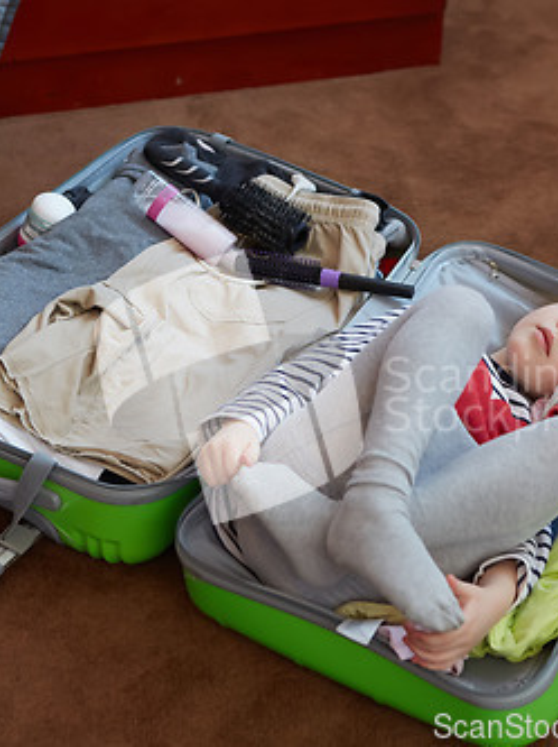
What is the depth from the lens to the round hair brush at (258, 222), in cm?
154.6
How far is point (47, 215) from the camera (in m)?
1.57
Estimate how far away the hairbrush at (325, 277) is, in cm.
148.7
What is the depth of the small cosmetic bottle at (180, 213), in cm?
154.2
